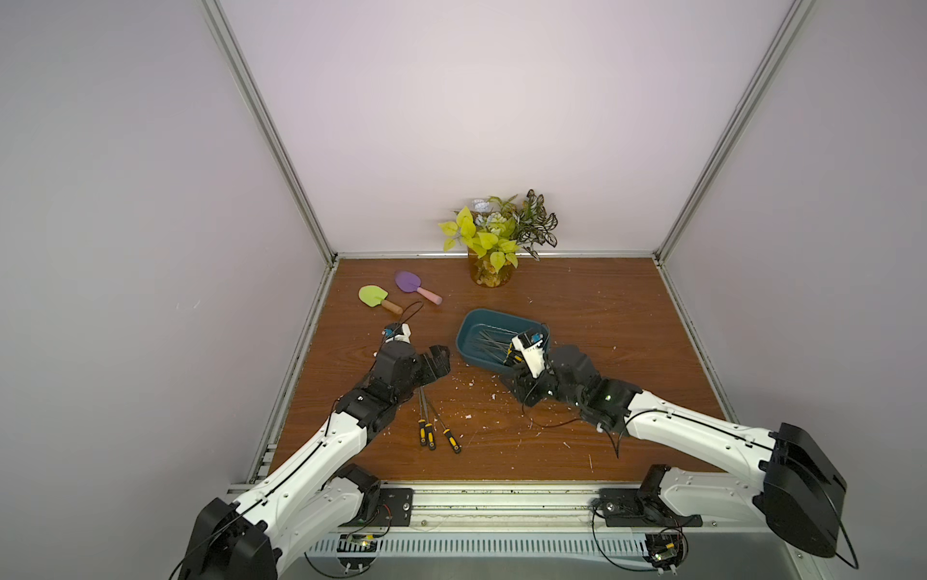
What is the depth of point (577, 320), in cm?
107.7
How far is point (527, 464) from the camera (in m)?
0.815
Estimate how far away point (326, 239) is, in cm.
121.9
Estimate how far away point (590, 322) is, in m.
1.069
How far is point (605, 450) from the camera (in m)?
0.831
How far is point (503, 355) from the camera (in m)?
0.981
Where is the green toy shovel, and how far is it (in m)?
(374, 297), 1.126 m
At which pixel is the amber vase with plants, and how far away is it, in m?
(496, 229), 1.038 m
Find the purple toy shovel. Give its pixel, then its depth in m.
(411, 283), 1.168 m
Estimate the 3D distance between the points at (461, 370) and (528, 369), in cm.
30.6
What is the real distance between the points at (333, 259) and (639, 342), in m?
1.052
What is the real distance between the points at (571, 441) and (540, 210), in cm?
60.2
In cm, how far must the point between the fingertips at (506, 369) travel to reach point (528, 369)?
10.1
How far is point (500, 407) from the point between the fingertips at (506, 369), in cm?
15.3
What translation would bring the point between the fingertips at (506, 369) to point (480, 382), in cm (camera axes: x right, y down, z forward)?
-5.9, 6.9, 14.6
